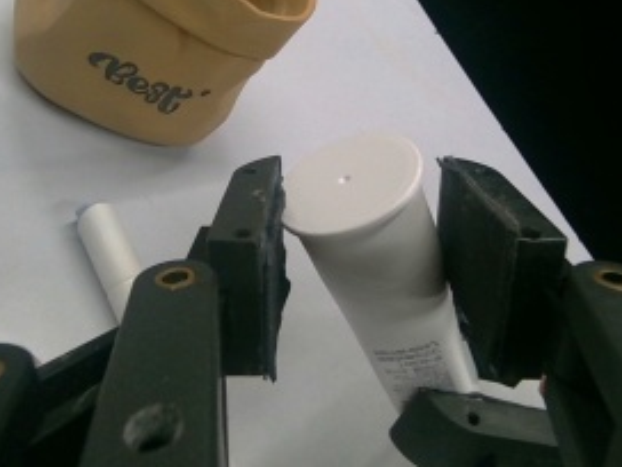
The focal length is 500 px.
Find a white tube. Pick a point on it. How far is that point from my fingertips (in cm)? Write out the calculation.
Where the fingertips would meet: at (353, 225), depth ≈ 11.4 cm
White tube: at (110, 252), depth ≈ 15.4 cm
Ahead = object depth − fingertip depth = 15.4 − 11.4 = 4.0 cm
Right of the fingertips ≈ -7.2 cm
Down from the fingertips ≈ 1.1 cm
Straight-line distance = √(ahead² + right² + down²) = √(4.0² + (-7.2)² + 1.1²) = 8.3 cm
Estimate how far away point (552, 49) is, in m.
0.803
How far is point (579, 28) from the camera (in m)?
0.771
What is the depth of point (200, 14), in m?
0.147
